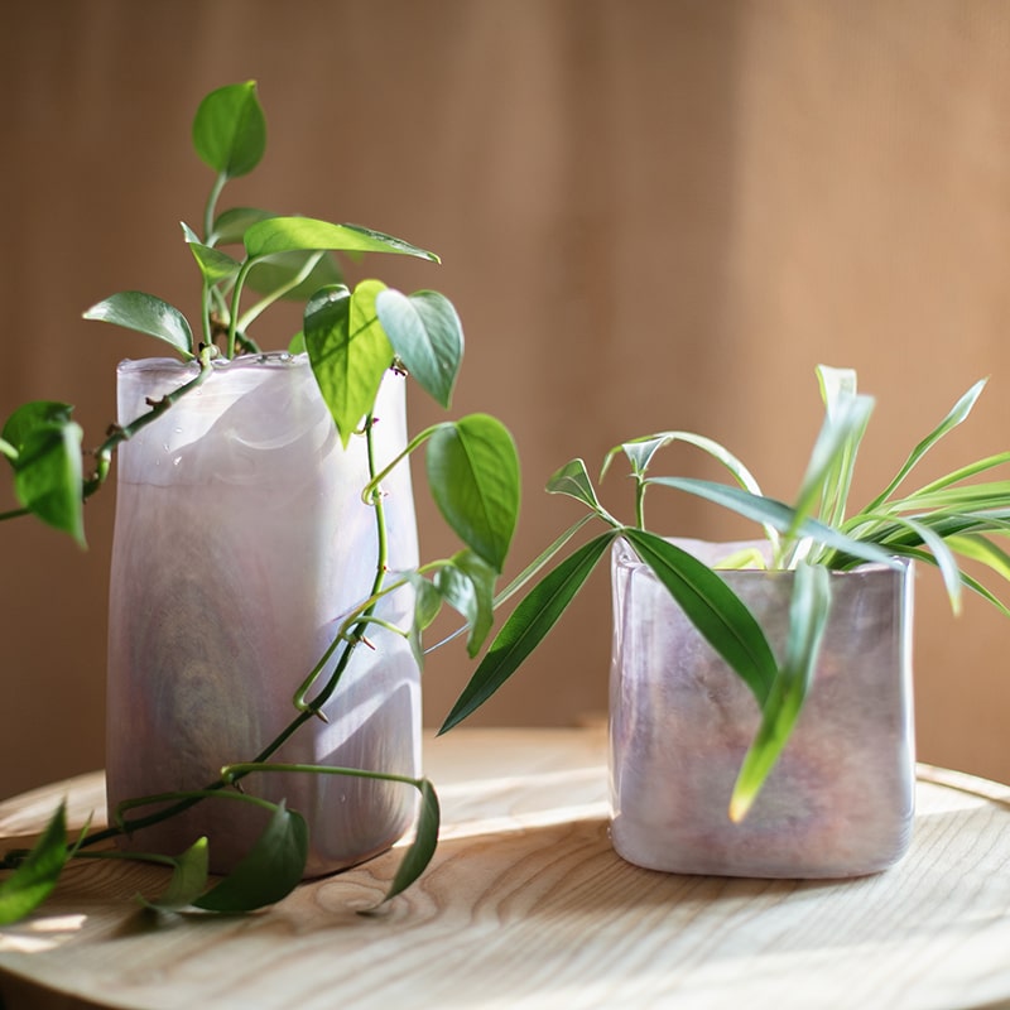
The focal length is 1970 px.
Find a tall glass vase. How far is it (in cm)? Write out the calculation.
Position in the image: (255, 609)
Edges: (236, 362), (308, 874)
Apparent span = √((308 − 236)² + (874 − 362)²) = 517 px
True span ≈ 23.6 cm
Depth = focal length × true span ÷ apparent span = 1970 × 23.6 ÷ 517 = 89.9 cm
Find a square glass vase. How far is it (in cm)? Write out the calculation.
Position in the image: (721, 720)
Edges: (610, 695), (913, 765)
Apparent span = √((913 − 610)² + (765 − 695)²) = 311 px
True span ≈ 14.1 cm
Depth = focal length × true span ÷ apparent span = 1970 × 14.1 ÷ 311 = 89.3 cm
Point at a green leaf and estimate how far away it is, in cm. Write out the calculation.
Position in the image: (785, 683)
Edges: (740, 819), (823, 567)
Apparent span = √((823 − 740)² + (819 − 567)²) = 265 px
True span ≈ 10.5 cm
Depth = focal length × true span ÷ apparent span = 1970 × 10.5 ÷ 265 = 78.1 cm
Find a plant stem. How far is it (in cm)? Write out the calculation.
Position in the image: (312, 705)
Edges: (89, 845), (373, 417)
Apparent span = √((373 − 89)² + (845 − 417)²) = 514 px
True span ≈ 23.0 cm
Depth = focal length × true span ÷ apparent span = 1970 × 23.0 ÷ 514 = 88.2 cm
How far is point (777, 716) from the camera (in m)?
0.780
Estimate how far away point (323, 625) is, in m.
0.903
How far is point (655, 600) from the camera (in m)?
0.903
